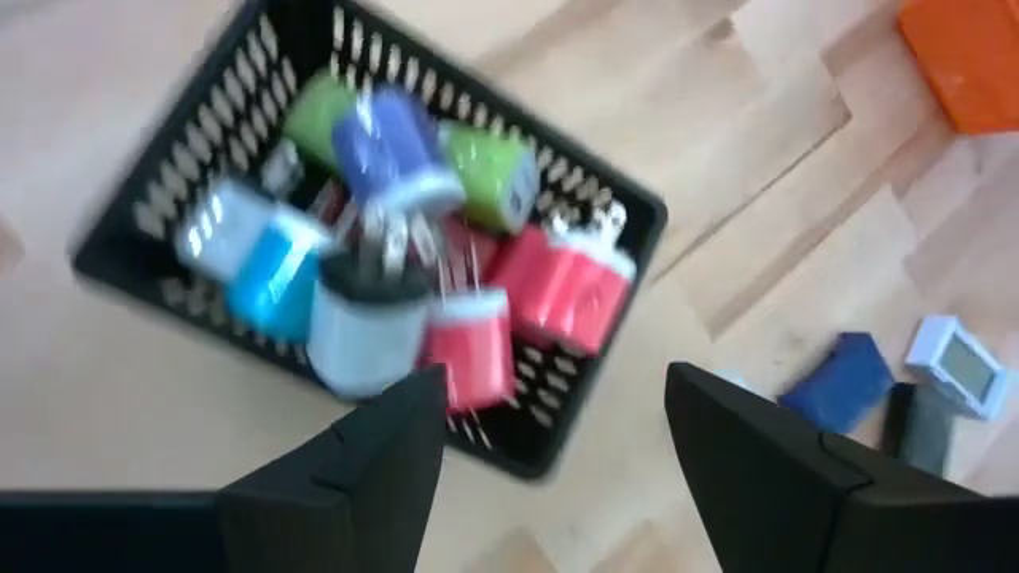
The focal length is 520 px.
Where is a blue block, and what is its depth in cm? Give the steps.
Location: (844, 389)
Opposite edges: (820, 364), (868, 411)
Size in the image = sqrt((868 - 820)^2 + (411 - 364)^2) = 67 px
Physical size ≈ 3.6 cm
Distance = focal length * physical size / size in the image = 520 * 3.6 / 67 = 27.9 cm
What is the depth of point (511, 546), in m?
0.23
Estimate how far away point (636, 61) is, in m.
0.25
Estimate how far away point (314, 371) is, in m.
0.16
